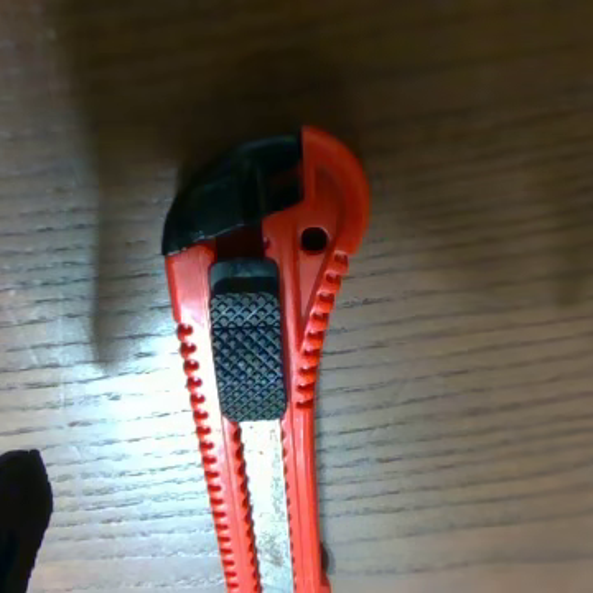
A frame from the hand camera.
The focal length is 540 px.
Looking at this wrist-camera photo, should the end effector go up or down to be pointed right at the orange utility knife?
a: down
b: up
=> b: up
how far is the orange utility knife in front of gripper along the direction its pointing
=> 1.9 cm
how far left or right do the fingers have to go to be in line with the orange utility knife
=> Left 0.6 cm
